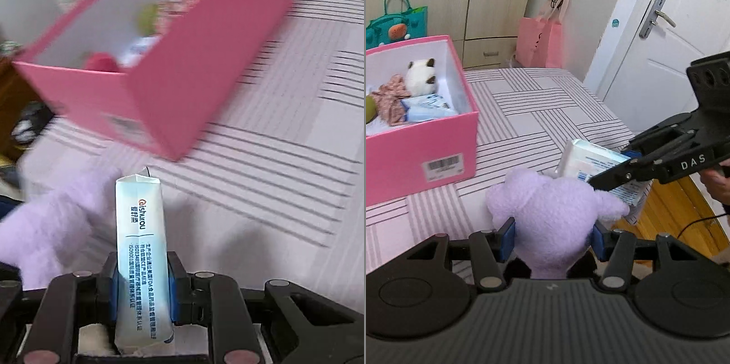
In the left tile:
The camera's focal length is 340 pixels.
Can I get the width of the slim tissue pack at pixel [141, 256], in centimeters?
I'd say 2 centimetres.
